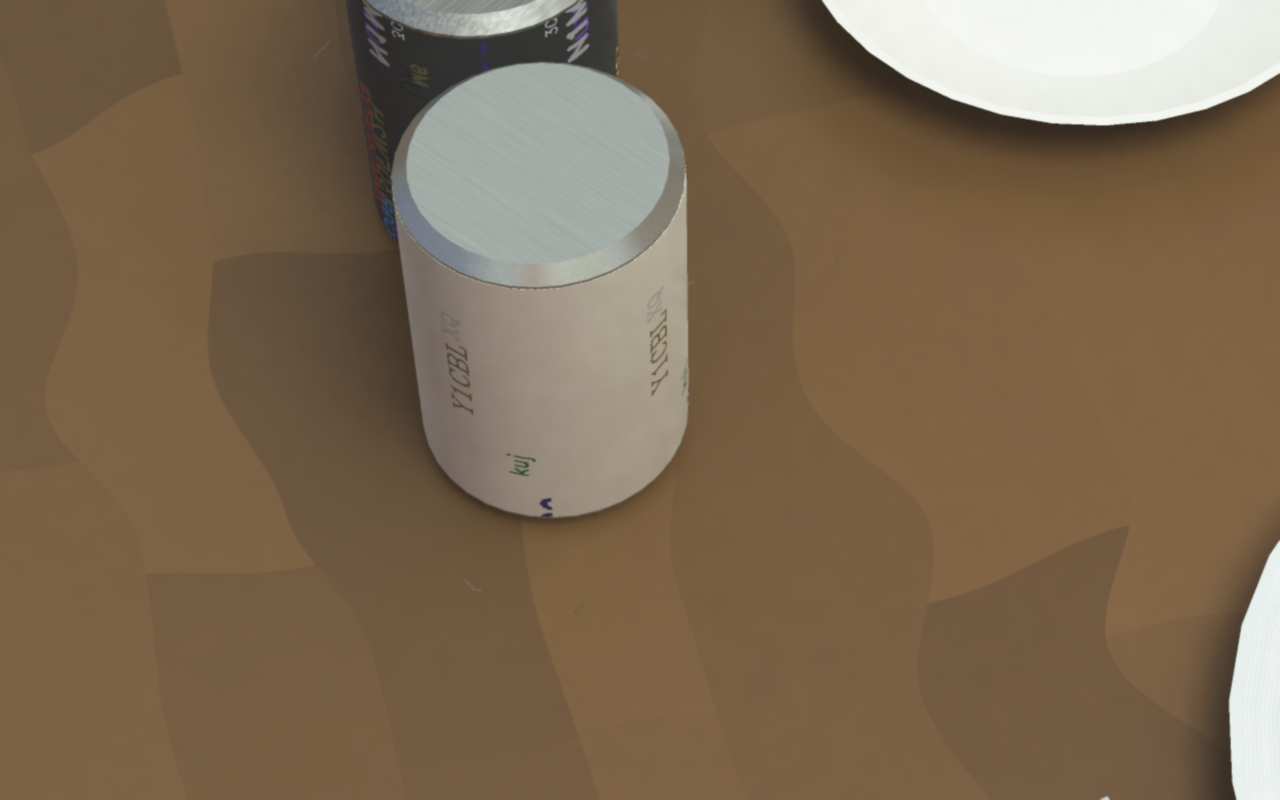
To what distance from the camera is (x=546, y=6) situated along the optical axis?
781 millimetres

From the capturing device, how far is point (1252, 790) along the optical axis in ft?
2.418

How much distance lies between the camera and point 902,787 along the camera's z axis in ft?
2.511

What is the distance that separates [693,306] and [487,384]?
0.359ft

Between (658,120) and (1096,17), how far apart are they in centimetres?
21.6

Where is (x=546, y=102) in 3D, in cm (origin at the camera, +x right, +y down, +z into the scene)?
(-2.4, -7.6, 75.9)

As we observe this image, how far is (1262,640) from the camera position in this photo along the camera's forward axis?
0.763 metres

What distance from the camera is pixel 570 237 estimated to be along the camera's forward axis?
2.403 feet

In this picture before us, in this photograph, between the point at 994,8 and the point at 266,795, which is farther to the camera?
the point at 994,8

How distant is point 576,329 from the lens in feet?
2.442

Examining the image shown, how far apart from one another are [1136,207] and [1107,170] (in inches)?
0.63

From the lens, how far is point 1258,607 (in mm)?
767

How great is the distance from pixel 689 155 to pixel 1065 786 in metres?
0.234

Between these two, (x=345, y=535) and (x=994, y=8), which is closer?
(x=345, y=535)

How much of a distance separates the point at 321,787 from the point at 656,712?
0.089 m

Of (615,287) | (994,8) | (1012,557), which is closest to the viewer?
(615,287)

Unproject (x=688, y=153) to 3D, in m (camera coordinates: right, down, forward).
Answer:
(0.014, -0.074, 0.892)

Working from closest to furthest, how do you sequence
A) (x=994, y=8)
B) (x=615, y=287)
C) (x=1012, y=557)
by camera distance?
(x=615, y=287)
(x=1012, y=557)
(x=994, y=8)

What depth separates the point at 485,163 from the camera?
29.41 inches

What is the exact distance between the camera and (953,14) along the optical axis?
91.8cm

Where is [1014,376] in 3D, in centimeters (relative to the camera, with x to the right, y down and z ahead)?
(10.6, -0.7, 84.1)

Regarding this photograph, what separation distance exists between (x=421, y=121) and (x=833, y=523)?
0.161m
